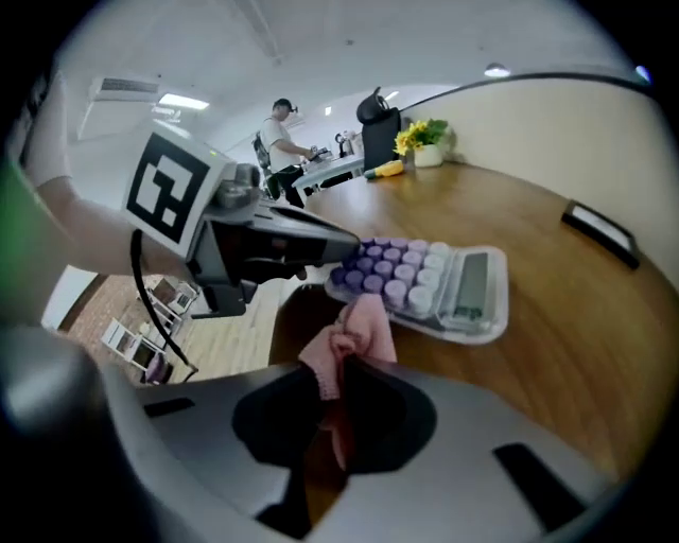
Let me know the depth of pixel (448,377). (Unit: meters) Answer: Roughly 0.088 m.
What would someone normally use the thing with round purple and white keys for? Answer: doing arithmetic
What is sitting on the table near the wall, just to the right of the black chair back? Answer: yellow flowers in a white pot
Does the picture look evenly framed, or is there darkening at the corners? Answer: The corners are black, as if seen through a round fisheye lens.
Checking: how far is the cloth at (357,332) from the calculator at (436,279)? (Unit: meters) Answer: Roughly 0.073 m.
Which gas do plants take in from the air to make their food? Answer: carbon dioxide
